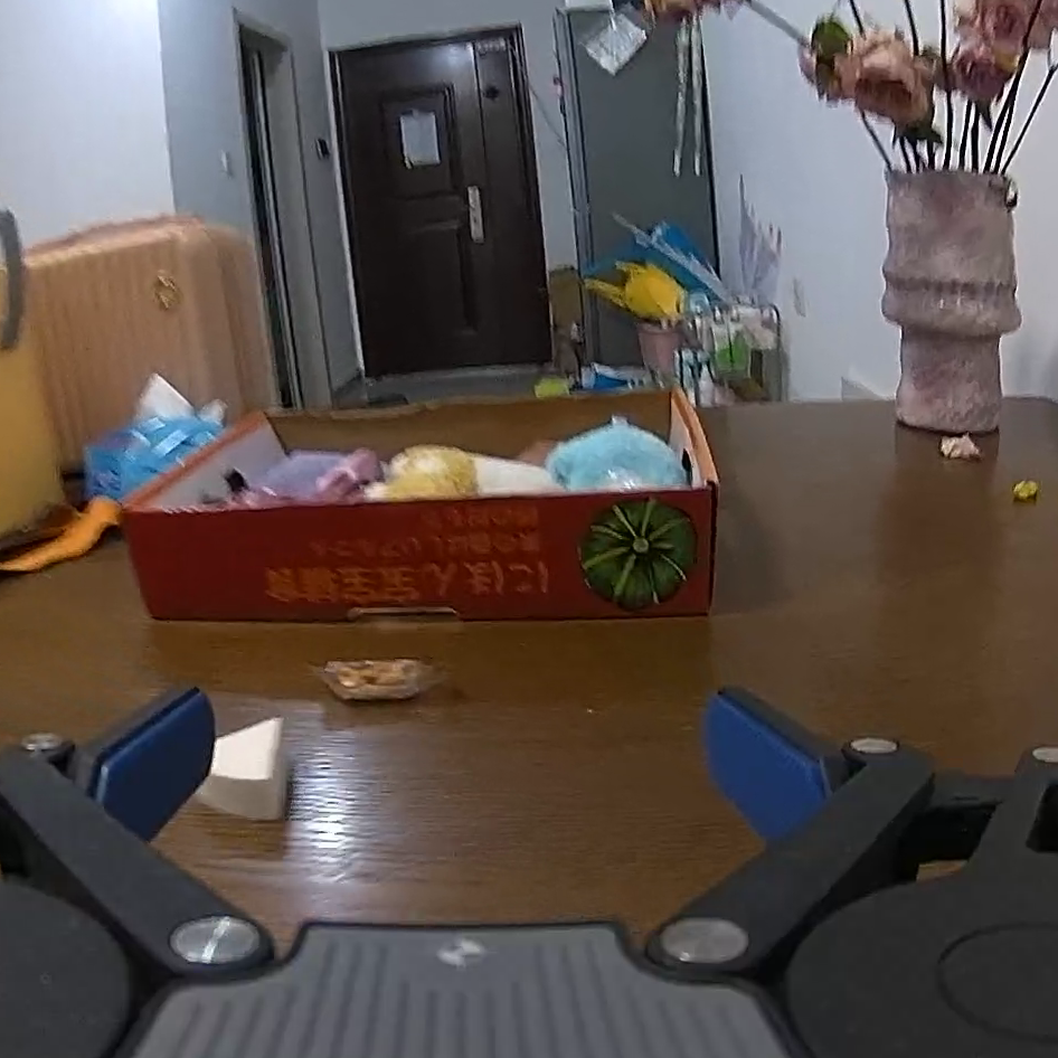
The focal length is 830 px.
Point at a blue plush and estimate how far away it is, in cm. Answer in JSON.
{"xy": [614, 457], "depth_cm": 49.3}
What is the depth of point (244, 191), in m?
3.485
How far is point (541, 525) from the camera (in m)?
0.409
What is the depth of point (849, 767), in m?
0.090
